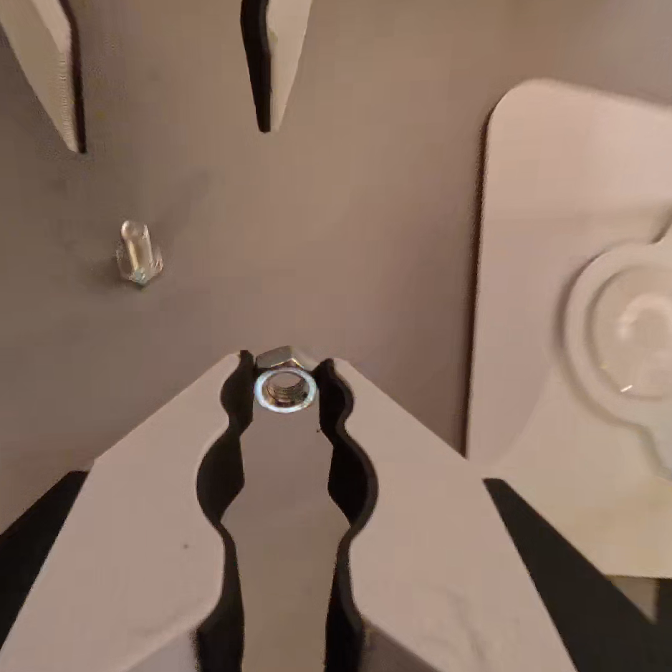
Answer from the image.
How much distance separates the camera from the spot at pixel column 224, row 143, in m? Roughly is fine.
Maybe 0.26 m.
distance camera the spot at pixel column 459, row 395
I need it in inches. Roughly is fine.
It's about 10 in away.
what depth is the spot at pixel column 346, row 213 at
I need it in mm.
Approximately 266 mm.
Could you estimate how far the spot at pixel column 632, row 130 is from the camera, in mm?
Roughly 311 mm.
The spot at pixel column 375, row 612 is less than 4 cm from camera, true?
No
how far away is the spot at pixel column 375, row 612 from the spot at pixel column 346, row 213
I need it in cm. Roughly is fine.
About 22 cm, straight-line.
